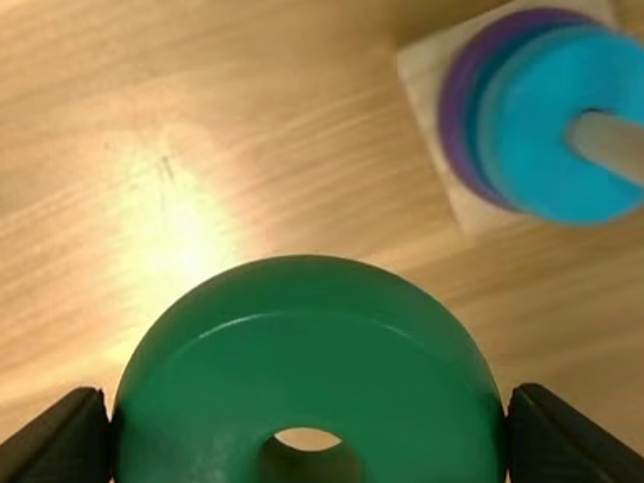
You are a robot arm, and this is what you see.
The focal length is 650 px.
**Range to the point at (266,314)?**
About 3.5 in.

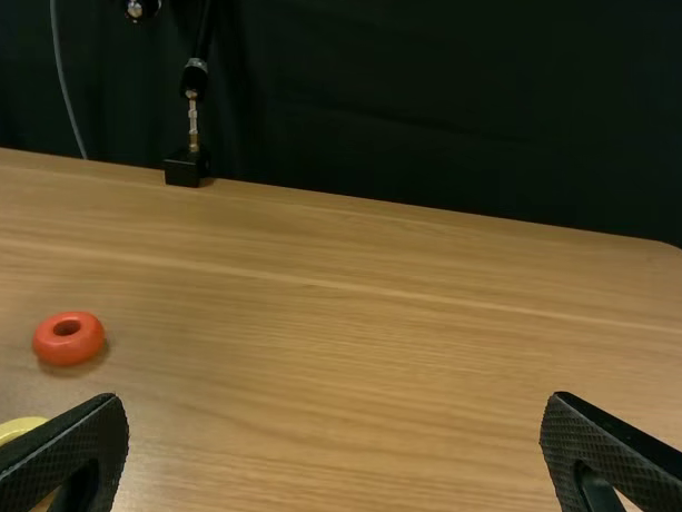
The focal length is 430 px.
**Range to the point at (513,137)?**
About 25.8 in.

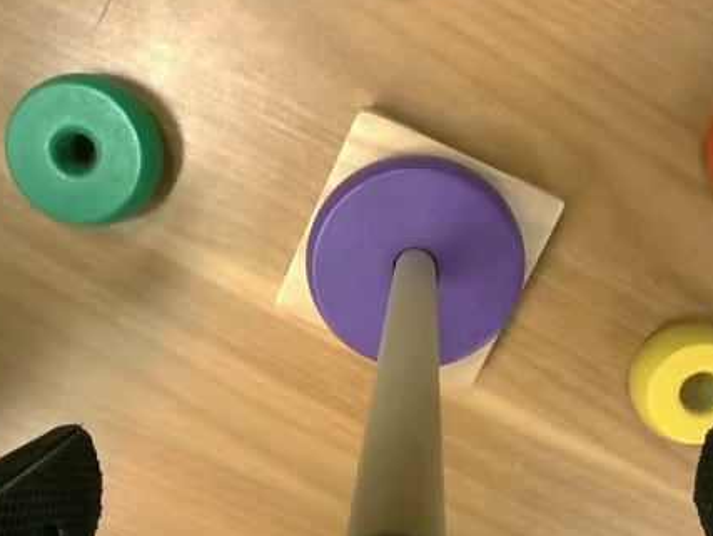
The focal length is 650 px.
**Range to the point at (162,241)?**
About 10.7 in.

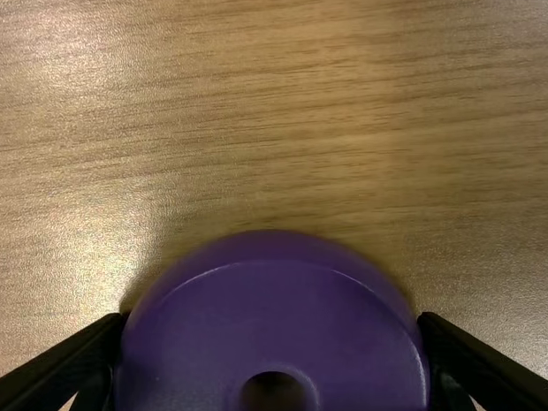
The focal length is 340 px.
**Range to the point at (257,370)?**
About 2.9 in.

